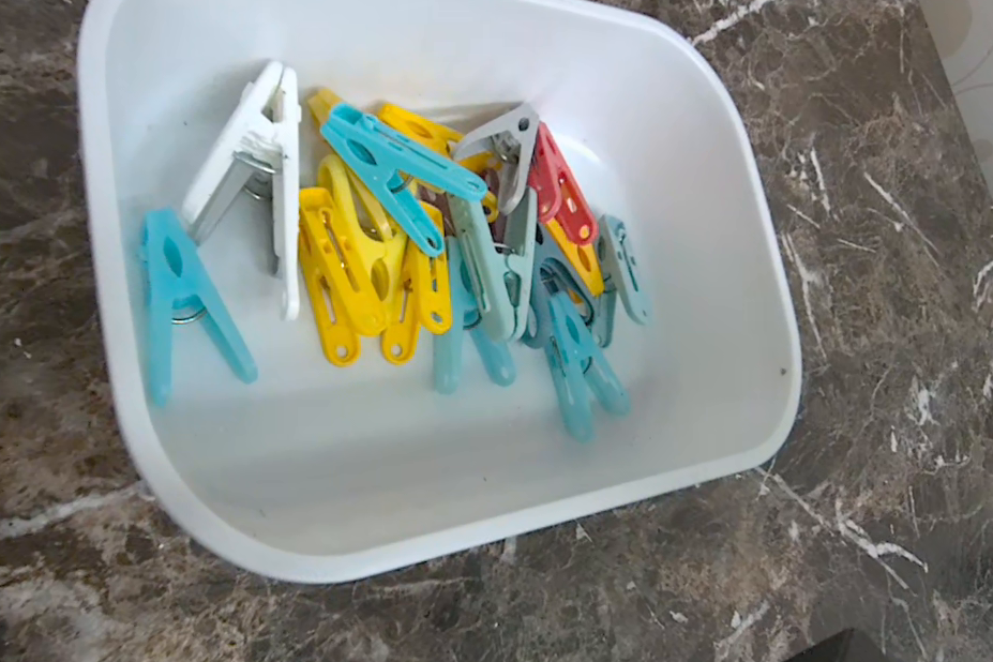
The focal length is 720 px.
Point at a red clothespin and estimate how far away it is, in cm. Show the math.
Position in the image: (557, 189)
Edges: (533, 149), (580, 245)
Apparent size = √((580 - 533)² + (245 - 149)²) = 107 px
Real size ≈ 4.1 cm
Distance from the camera = focal length × real size / apparent size = 720 × 4.1 / 107 = 27.6 cm
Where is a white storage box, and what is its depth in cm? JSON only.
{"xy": [335, 475], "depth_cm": 23.7}
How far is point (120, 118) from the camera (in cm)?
20.9
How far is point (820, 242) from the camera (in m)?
0.425
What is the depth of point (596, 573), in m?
0.287
